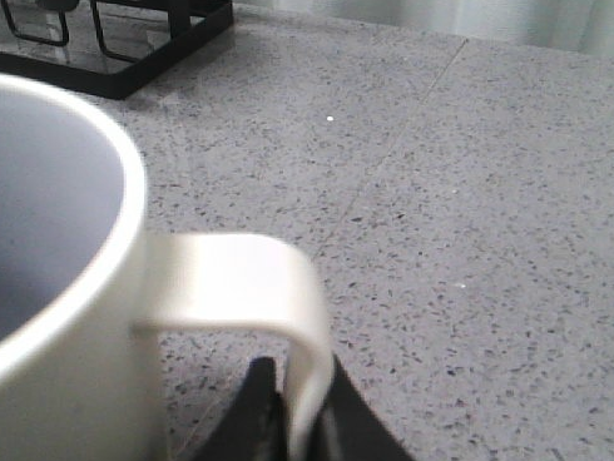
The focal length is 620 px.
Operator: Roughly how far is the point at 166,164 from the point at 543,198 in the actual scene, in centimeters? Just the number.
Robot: 15.7
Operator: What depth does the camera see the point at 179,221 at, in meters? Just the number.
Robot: 0.233
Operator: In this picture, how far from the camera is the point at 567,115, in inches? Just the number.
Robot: 12.2
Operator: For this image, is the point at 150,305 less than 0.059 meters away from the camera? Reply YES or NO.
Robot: NO.
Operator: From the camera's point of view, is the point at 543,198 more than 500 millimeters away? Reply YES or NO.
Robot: NO.
